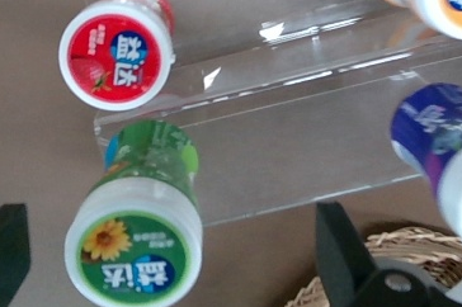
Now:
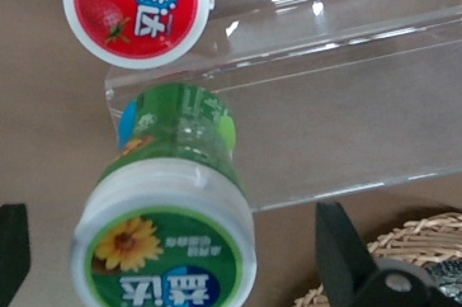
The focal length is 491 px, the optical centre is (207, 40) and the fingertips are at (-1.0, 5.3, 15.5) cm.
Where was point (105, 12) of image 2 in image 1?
[91, 68]
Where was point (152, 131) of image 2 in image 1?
[128, 158]
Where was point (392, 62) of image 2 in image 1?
[322, 99]
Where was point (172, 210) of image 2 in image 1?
[137, 214]
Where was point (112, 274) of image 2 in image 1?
[96, 263]
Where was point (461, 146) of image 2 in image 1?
[381, 164]
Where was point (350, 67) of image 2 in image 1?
[289, 104]
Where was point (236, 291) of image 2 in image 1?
[187, 273]
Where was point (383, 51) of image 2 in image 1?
[315, 90]
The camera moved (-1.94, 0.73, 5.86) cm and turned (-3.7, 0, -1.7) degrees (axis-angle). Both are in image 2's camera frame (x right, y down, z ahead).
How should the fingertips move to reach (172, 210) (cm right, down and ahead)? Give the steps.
Same point in image 1: (137, 214)
Lens distortion: small
Corrected for the turn = (137, 214) rotated by (3.7, 0, 1.7) degrees = (134, 177)
Parallax in x = 134 − 172 = -38 px
Pixels from centre = 134 − 207 = -73 px
Depth = (focal length × move right − pixels from centre × move ahead) / parallax = (491 × (-1.94) − (-73) × 5.86) / (-38) = (-952.54 − (-427.78)) / (-38) = -524.76 / (-38) = 13.8 cm
Right of the camera = (x − centre x) × depth / focal length = (172 − 207) × 13.8 / 491 = -1.0 cm
Down from the camera = (y − centre y) × depth / focal length = (210 − 40) × 13.8 / 491 = 4.8 cm
From the fingertips = (right, down, depth) − fingertips = (-1.0, 4.8, 13.8) − (-1.0, 5.3, 15.5) = (0.0, -0.5, -1.7) cm
Between the fingers? yes
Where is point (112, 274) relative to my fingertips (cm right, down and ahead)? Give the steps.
Same point in image 1: (96, 263)
Lens distortion: small
Corrected for the turn = (96, 263) rotated by (3.7, 0, 1.7) degrees = (93, 223)
Parallax in y = 223 − 274 = -51 px
Pixels from centre = 223 − 40 = 183 px
Depth = (focal length × move down − pixels from centre × move ahead) / parallax = (491 × 0.73 − 183 × 5.86) / (-51) = (358.43 − 1072.38) / (-51) = -713.95 / (-51) = 14.0 cm
Right of the camera = (x − centre x) × depth / focal length = (112 − 207) × 14.0 / 491 = -2.7 cm
Down from the camera = (y − centre y) × depth / focal length = (274 − 40) × 14.0 / 491 = 6.7 cm
From the fingertips = (right, down, depth) − fingertips = (-2.7, 6.7, 14.0) − (-1.0, 5.3, 15.5) = (-1.7, 1.4, -1.5) cm
Between the fingers? maybe
